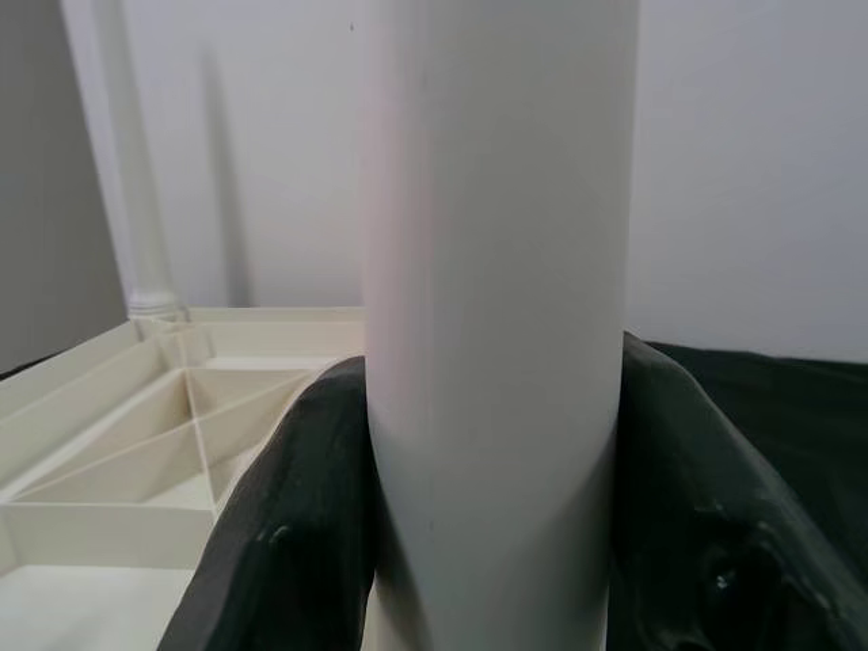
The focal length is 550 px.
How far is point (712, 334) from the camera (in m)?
0.479
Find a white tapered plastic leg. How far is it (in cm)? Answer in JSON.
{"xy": [498, 109], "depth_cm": 5.7}
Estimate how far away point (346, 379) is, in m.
0.074
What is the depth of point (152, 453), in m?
0.311
